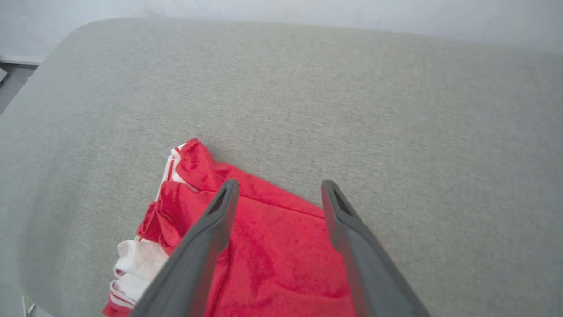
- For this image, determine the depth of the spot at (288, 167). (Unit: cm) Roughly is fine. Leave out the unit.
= 23
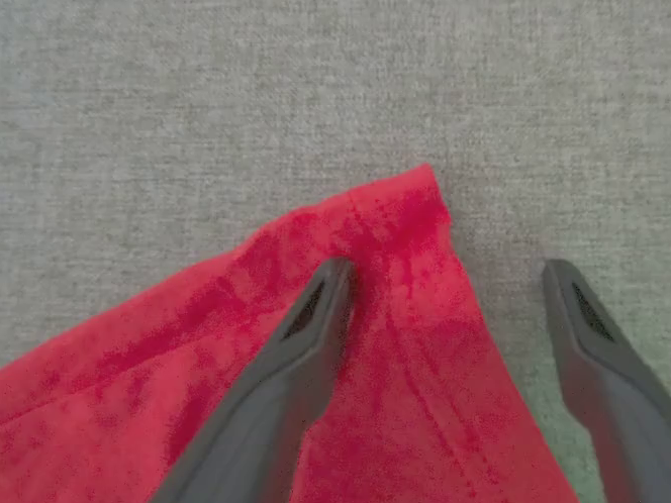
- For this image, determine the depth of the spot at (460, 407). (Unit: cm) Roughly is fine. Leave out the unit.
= 10
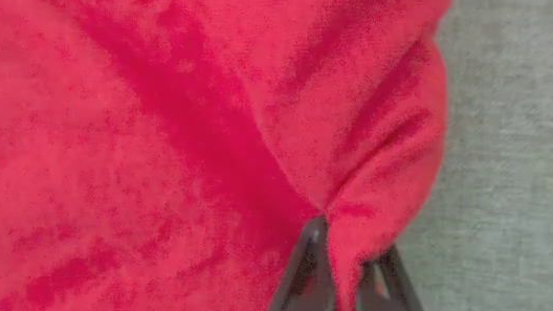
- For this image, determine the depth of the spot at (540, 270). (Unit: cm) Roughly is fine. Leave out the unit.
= 11
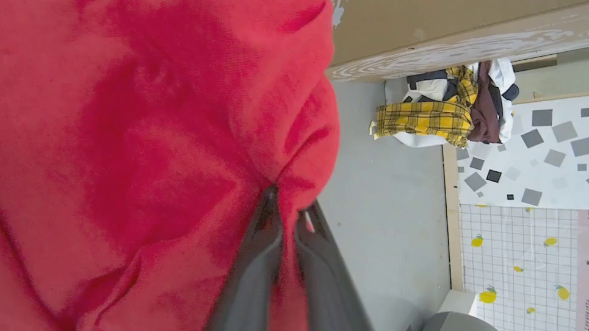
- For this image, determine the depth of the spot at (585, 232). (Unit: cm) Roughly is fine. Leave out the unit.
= 127
